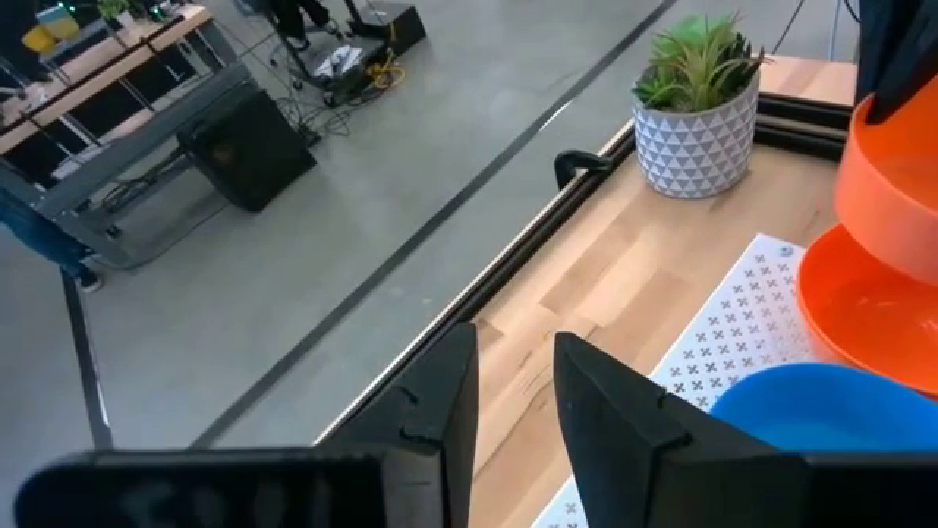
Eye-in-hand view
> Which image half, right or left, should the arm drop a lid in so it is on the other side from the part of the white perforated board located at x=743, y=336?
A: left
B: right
A
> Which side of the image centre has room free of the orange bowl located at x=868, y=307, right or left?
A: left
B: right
A
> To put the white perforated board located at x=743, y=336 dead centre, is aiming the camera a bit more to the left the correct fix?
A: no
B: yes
A
